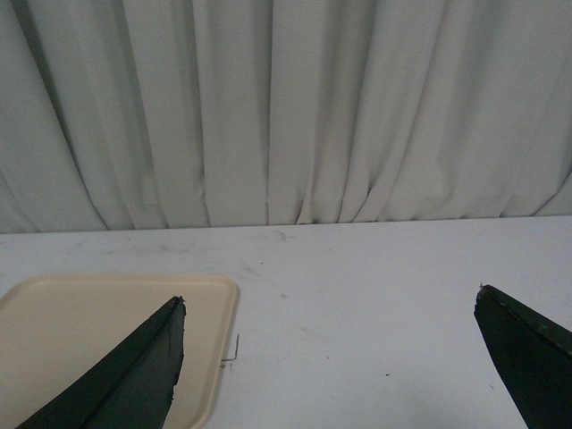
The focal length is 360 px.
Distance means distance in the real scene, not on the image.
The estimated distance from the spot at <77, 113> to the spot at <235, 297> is 0.32 meters.
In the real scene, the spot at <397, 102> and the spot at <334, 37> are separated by 0.12 meters, point to point.
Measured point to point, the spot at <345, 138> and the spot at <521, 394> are 0.46 meters apart.
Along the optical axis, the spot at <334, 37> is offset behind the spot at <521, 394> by 0.36 meters.
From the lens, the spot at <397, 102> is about 0.47 meters away.
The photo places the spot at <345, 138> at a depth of 0.52 meters.
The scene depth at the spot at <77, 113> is 0.47 meters.
